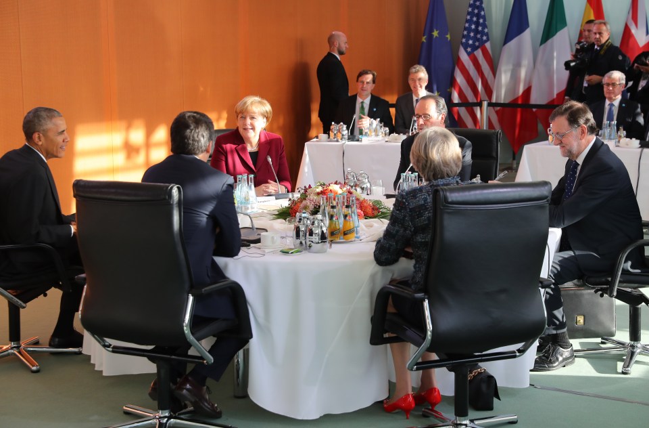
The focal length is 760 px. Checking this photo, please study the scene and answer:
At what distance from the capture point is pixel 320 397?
10.4 feet

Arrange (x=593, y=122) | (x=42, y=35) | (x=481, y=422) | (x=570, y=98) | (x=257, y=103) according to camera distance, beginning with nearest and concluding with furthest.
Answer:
(x=481, y=422)
(x=593, y=122)
(x=257, y=103)
(x=42, y=35)
(x=570, y=98)

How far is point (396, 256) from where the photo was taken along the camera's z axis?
304 centimetres

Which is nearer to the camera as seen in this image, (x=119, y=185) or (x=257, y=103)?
(x=119, y=185)

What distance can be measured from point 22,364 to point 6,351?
12 centimetres

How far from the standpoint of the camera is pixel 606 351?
4.07 meters

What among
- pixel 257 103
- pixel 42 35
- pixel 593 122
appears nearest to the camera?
pixel 593 122

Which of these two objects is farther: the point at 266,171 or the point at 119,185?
the point at 266,171

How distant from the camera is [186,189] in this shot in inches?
118

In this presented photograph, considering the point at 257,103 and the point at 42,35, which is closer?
the point at 257,103

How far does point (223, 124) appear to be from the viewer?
8023 millimetres

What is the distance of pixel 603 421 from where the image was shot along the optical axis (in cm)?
324

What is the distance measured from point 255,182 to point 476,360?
2555 mm

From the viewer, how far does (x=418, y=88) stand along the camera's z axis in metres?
8.16

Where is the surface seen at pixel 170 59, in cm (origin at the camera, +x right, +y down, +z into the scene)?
(-147, -148, 726)

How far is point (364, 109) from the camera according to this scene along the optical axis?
334 inches

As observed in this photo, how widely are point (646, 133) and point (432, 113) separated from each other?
10.2 ft

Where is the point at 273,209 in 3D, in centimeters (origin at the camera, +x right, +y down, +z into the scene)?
(-28, -2, 422)

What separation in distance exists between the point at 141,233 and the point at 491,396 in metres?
1.69

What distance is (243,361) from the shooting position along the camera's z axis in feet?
11.4

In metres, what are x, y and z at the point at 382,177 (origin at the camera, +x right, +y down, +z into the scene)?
(0.54, -0.34, 7.04)

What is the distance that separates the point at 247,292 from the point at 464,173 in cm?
233

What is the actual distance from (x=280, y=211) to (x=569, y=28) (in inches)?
306
